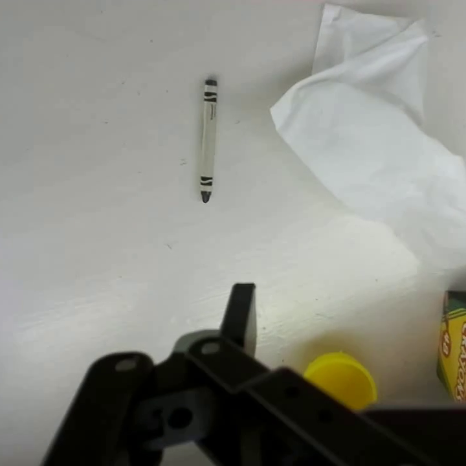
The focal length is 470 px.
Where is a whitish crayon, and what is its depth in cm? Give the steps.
Pixel: (208, 138)
Edges: (204, 202), (211, 76)
Apparent span = √((211 − 204)² + (202 − 76)²) = 126 px
Actual span ≈ 9.3 cm
Depth = focal length × actual span ÷ apparent span = 470 × 9.3 ÷ 126 = 34.7 cm
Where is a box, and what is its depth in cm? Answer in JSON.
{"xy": [460, 355], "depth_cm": 34.1}
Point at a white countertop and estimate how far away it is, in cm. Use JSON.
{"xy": [72, 272], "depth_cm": 37.7}
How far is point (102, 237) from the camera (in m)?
0.37
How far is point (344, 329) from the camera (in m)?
0.39
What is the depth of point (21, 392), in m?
0.40
